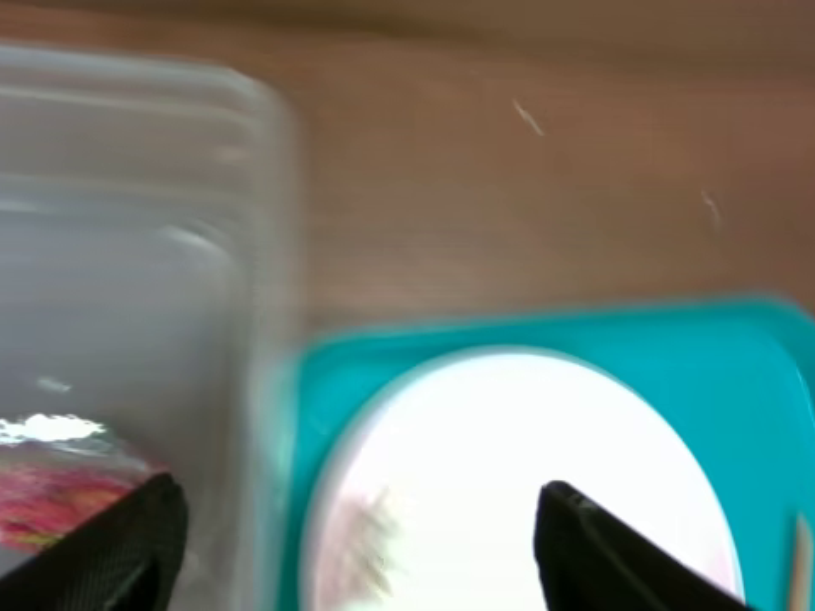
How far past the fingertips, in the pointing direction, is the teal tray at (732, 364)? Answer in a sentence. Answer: The gripper's remaining advance to be level with the teal tray at (732, 364) is 17.7 cm.
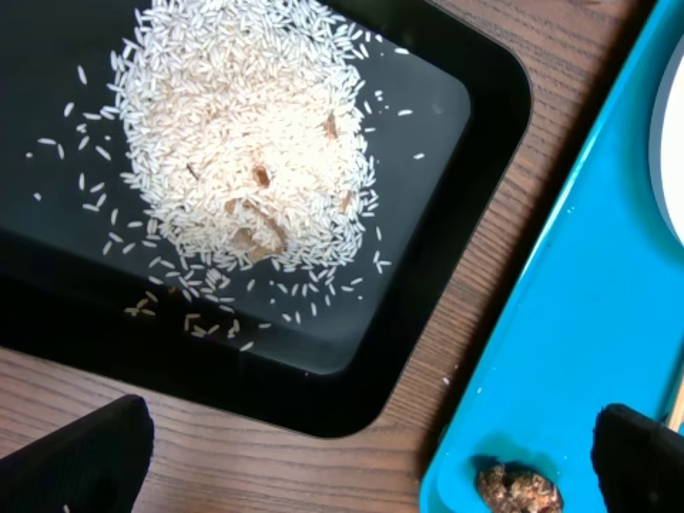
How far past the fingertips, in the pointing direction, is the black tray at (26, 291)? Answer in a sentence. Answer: The gripper's remaining advance to be level with the black tray at (26, 291) is 10.7 cm.
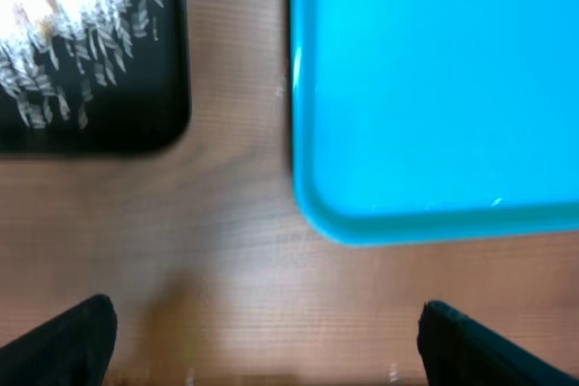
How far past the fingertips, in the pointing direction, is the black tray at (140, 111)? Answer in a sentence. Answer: The gripper's remaining advance to be level with the black tray at (140, 111) is 13.0 cm.
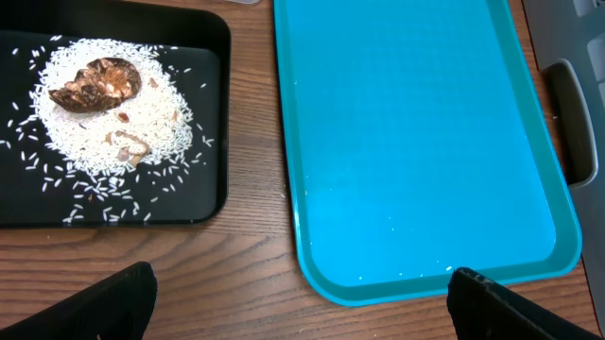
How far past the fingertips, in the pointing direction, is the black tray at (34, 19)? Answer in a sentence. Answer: The gripper's remaining advance to be level with the black tray at (34, 19) is 21.2 cm.
